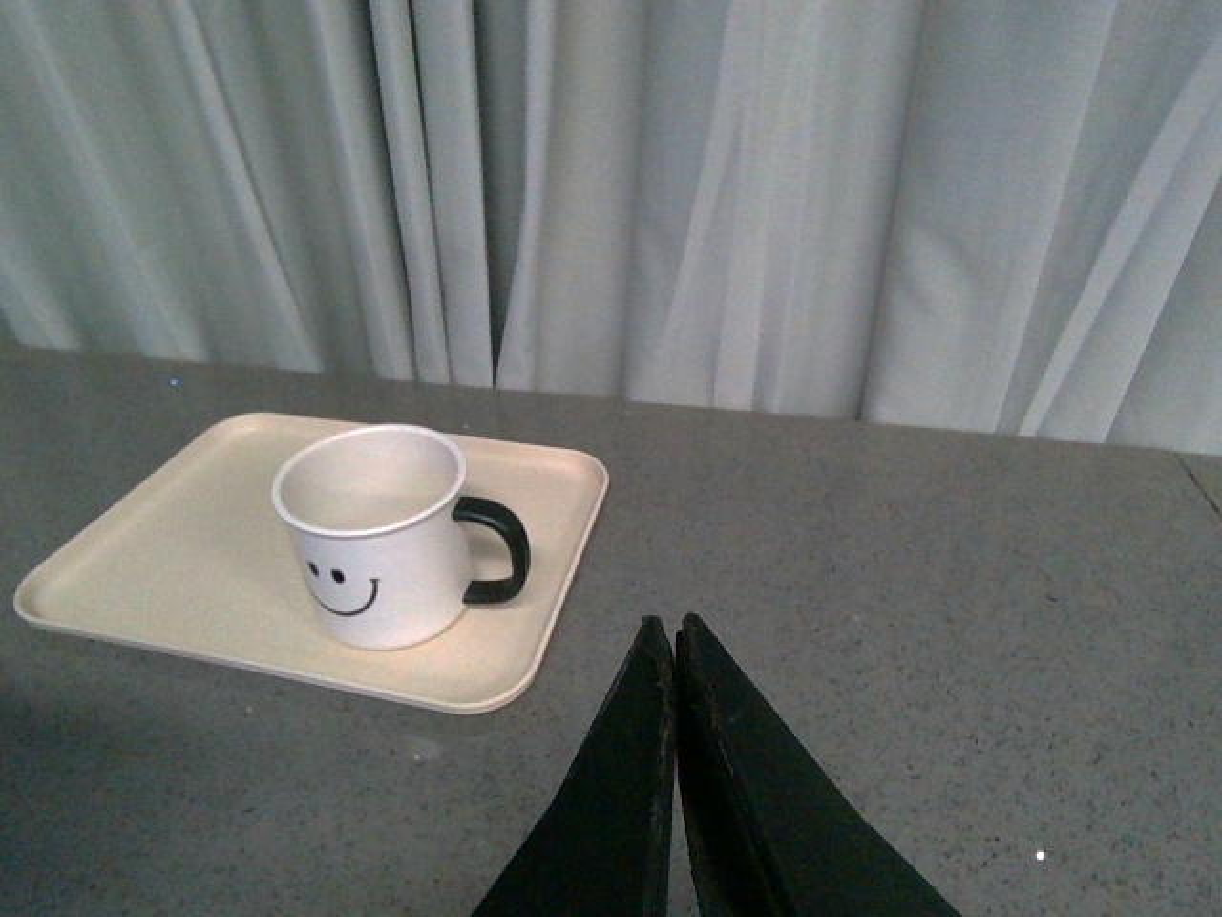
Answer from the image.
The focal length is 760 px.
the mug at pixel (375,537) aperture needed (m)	0.085
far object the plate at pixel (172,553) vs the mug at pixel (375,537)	plate
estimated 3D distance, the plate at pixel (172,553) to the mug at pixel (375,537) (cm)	20.7
